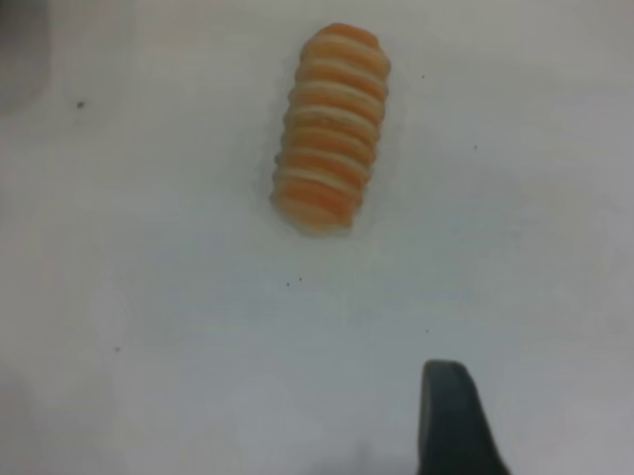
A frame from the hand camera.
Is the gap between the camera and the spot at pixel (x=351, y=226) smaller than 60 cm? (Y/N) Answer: Y
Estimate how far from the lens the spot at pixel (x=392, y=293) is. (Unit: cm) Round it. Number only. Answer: 42
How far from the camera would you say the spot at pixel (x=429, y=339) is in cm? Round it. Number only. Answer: 41
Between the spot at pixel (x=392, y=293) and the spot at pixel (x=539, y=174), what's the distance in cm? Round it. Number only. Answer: 14
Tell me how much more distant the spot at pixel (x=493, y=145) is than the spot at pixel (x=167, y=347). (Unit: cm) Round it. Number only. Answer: 6
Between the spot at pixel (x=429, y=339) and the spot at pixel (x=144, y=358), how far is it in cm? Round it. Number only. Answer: 18
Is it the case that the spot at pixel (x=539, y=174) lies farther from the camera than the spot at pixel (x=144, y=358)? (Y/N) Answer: Y
